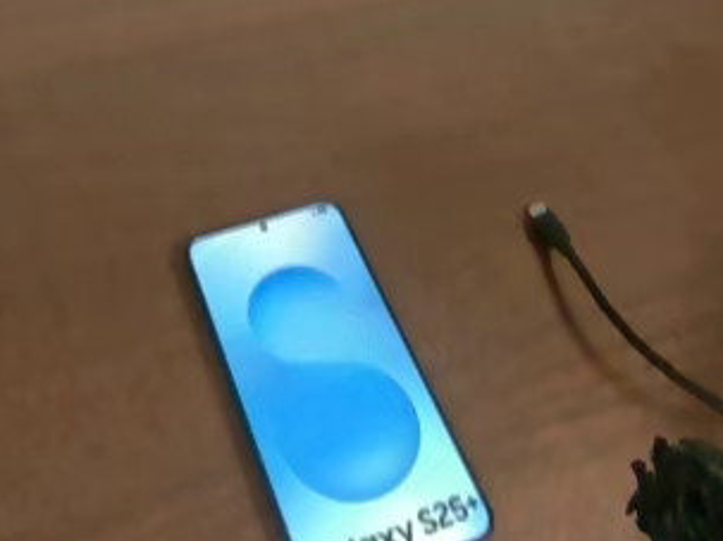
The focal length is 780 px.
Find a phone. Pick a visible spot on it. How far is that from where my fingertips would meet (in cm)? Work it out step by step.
Where the fingertips would meet: pixel (296, 473), depth ≈ 9.5 cm
Phone: pixel (368, 475), depth ≈ 29.4 cm
Forward = object depth - fingertip depth = 29.4 - 9.5 = 19.9 cm
Right of the fingertips ≈ 2.5 cm
Down from the fingertips ≈ 7.1 cm
Total distance = √(forward² + right² + down²) = √(19.9² + 2.5² + 7.1²) = 21.3 cm
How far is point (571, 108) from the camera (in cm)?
42.7
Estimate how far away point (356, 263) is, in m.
0.346
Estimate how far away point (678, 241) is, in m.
0.378
